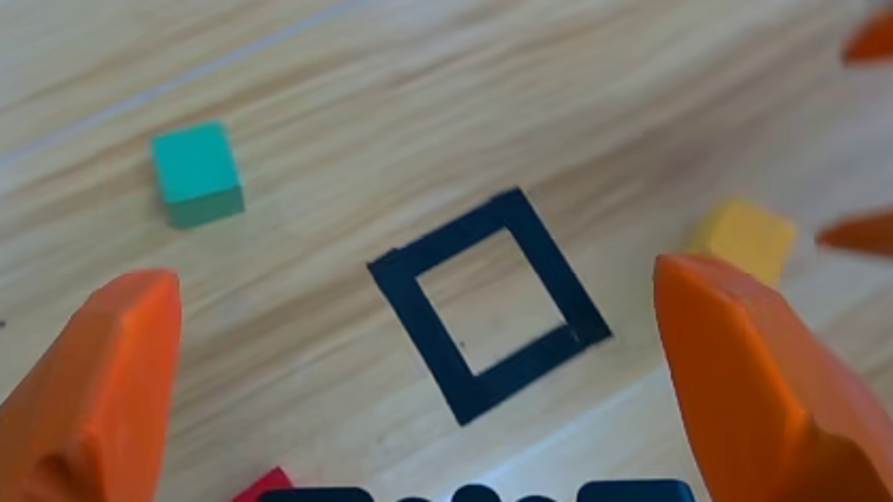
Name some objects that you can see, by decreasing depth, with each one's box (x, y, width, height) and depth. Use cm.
- black square frame: [367, 188, 244, 237], 47.4 cm
- yellow cube: [688, 199, 109, 85], 45.0 cm
- green cube: [152, 122, 92, 107], 44.2 cm

